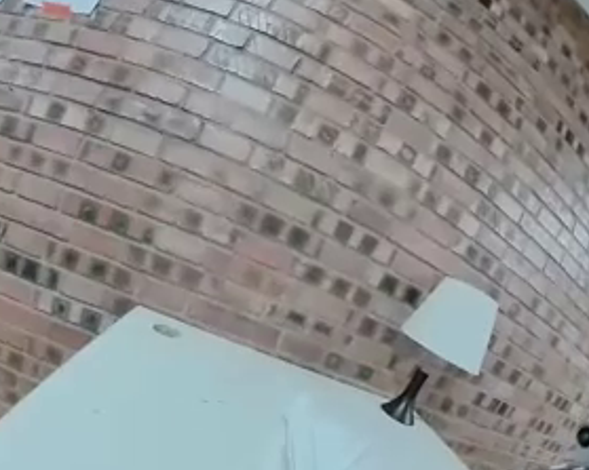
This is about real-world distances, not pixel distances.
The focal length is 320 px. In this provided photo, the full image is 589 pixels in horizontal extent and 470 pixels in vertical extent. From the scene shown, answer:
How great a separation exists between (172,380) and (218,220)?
390 millimetres

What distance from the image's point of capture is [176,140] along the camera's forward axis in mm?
711

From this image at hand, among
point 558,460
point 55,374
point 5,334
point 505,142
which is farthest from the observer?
point 558,460

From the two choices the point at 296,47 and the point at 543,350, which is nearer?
the point at 296,47

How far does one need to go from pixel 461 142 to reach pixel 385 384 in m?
0.695

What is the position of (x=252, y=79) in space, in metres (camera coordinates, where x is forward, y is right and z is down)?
(0.742, -0.093, -0.361)

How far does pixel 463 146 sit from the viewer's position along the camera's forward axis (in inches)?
32.89

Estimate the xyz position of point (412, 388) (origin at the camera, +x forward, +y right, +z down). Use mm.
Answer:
(694, 299, 364)

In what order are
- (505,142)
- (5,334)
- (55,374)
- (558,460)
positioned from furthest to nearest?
(558,460), (505,142), (5,334), (55,374)

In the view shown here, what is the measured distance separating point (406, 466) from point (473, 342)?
0.319 metres

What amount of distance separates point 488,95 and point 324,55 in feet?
1.549

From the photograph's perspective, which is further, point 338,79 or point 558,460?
point 558,460

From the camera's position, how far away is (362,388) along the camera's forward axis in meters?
0.788

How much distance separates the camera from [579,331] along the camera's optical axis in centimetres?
94.2

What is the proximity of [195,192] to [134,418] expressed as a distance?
0.514m

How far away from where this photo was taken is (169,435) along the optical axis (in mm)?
303

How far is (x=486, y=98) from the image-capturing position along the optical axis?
2.789 feet

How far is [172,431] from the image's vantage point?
311 mm

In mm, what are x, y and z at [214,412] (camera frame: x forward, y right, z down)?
(392, -116, 245)

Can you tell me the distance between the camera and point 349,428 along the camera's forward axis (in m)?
0.516

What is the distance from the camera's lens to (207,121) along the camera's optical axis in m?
0.724

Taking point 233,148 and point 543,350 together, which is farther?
point 543,350

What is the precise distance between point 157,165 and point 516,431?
1.439 meters
